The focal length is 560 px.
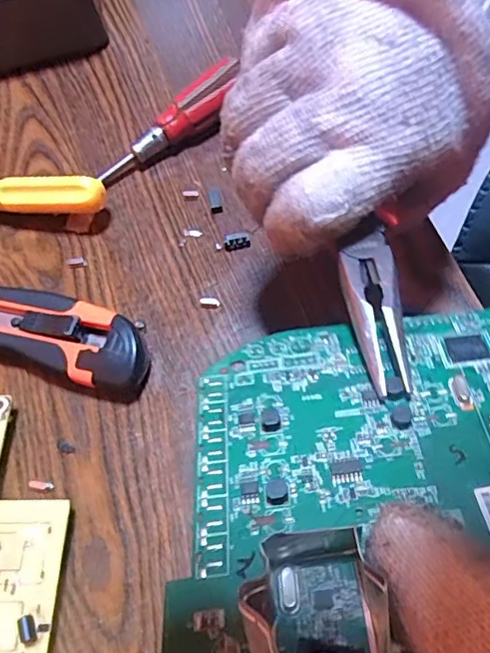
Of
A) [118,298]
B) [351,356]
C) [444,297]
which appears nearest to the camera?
[351,356]

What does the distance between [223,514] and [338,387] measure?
54 millimetres

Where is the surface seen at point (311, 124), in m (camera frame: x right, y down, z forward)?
(0.023, -0.067, 0.187)

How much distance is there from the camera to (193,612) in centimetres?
13.3

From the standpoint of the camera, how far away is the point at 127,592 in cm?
24.1

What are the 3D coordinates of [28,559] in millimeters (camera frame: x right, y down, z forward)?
(-91, 100, 245)

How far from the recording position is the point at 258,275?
29.9cm

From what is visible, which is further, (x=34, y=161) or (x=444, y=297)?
(x=34, y=161)

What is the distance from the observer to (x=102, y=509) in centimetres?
25.9

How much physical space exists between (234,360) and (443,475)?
3.05 inches

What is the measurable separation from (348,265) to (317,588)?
0.106m

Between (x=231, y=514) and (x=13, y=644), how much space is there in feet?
0.470

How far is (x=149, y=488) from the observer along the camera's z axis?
26.0cm

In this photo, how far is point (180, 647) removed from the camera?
0.418 ft

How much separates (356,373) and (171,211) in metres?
0.191

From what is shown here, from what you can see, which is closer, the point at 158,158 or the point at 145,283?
the point at 145,283

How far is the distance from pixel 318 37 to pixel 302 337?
0.100 m

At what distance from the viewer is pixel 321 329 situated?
0.194 meters

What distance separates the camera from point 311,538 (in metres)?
0.142

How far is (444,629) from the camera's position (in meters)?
0.105

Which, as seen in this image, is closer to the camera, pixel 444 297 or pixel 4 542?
pixel 4 542

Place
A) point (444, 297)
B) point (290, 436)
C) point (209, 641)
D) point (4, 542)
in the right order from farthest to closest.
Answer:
point (444, 297)
point (4, 542)
point (290, 436)
point (209, 641)

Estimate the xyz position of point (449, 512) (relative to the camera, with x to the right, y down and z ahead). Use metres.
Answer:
(0.054, 0.049, 0.141)
